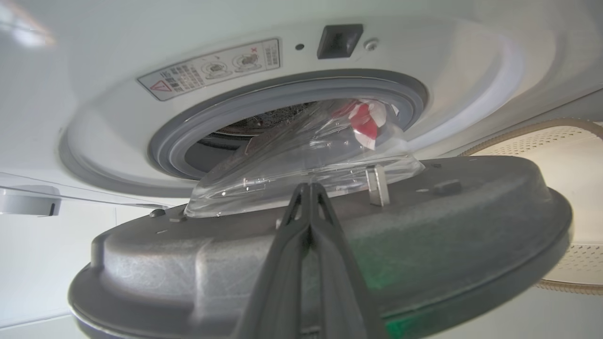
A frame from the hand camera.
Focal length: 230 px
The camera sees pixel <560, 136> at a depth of 27 cm.
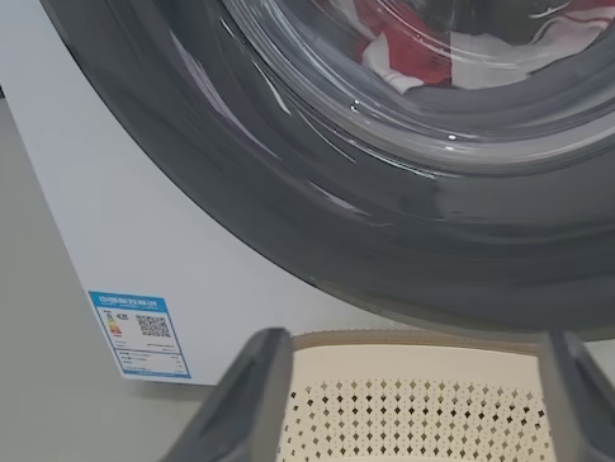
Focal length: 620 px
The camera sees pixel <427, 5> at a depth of 43 cm.
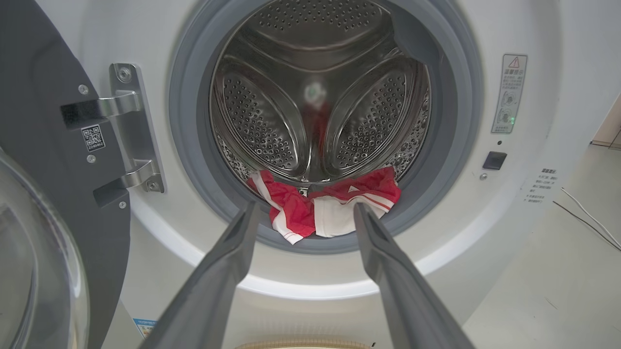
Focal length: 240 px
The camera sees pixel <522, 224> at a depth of 29 cm.
